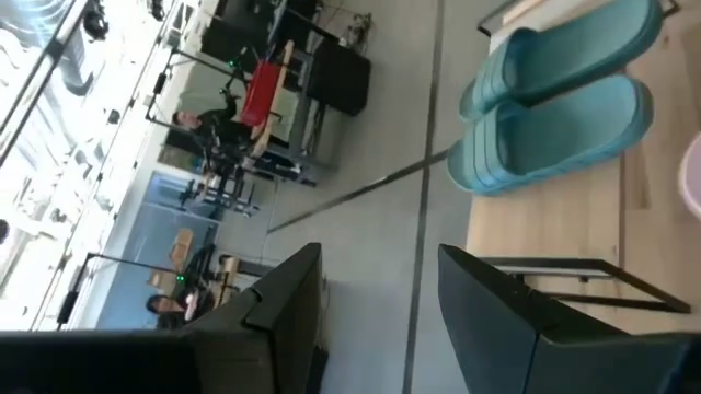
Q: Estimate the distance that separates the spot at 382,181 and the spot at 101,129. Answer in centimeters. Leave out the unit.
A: 337.0
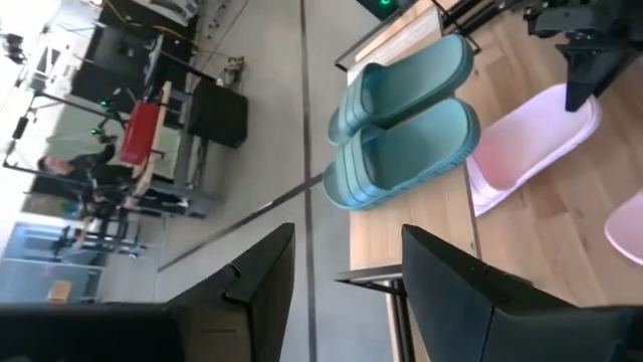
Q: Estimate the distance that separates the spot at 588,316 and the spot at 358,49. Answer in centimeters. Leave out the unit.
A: 63.5
